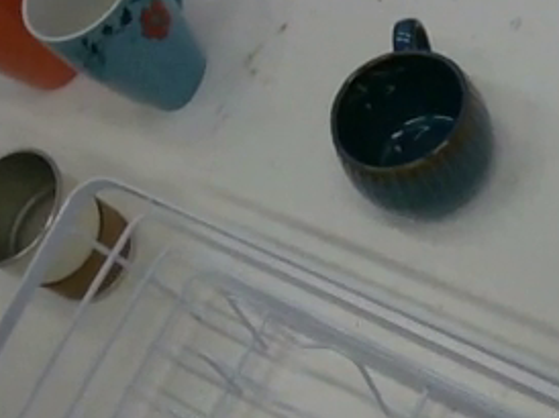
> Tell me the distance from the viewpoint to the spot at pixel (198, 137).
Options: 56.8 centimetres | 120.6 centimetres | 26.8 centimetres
56.8 centimetres
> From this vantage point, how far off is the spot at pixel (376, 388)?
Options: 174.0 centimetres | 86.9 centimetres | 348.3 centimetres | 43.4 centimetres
43.4 centimetres
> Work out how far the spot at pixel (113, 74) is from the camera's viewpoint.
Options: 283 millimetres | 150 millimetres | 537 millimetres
537 millimetres
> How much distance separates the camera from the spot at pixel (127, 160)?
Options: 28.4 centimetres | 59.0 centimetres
59.0 centimetres
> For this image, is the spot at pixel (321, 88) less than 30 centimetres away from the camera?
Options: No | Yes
No
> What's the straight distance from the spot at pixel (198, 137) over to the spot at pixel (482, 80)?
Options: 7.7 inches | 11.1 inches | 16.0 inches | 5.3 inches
7.7 inches
